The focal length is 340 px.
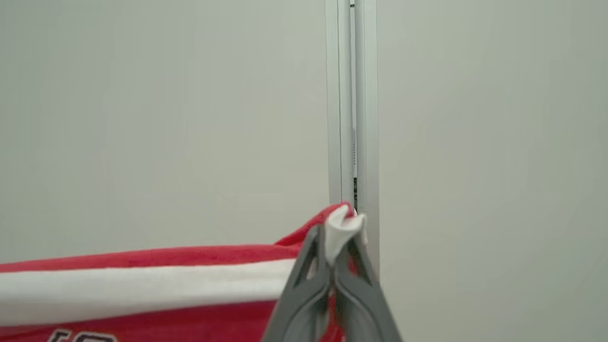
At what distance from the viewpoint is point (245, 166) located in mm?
528

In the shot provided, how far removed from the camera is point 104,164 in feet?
1.961

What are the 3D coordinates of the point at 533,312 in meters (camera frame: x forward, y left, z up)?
(0.400, -0.294, -0.181)

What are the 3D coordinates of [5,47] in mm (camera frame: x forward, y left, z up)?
(666, 548, 227)

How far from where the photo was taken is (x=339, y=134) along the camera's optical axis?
0.484m

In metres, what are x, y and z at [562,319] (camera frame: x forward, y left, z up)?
(0.388, -0.325, -0.187)

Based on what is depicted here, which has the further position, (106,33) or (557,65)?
(106,33)

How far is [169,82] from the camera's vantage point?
22.41 inches

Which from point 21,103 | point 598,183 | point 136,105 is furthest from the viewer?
point 21,103

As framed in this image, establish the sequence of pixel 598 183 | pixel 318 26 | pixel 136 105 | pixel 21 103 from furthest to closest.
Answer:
pixel 21 103, pixel 136 105, pixel 318 26, pixel 598 183

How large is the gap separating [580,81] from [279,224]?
42.0 centimetres

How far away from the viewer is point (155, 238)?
56.6 centimetres

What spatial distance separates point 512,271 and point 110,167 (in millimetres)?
635

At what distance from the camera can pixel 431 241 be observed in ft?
1.458

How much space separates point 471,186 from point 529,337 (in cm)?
21.1

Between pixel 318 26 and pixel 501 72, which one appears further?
pixel 318 26

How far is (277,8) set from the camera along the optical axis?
51.9cm

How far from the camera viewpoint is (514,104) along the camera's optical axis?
1.315ft

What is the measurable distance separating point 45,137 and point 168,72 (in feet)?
0.882

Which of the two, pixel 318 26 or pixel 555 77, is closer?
pixel 555 77

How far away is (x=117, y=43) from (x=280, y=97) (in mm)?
298

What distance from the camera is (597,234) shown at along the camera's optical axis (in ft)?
1.234

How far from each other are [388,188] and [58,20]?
24.90 inches
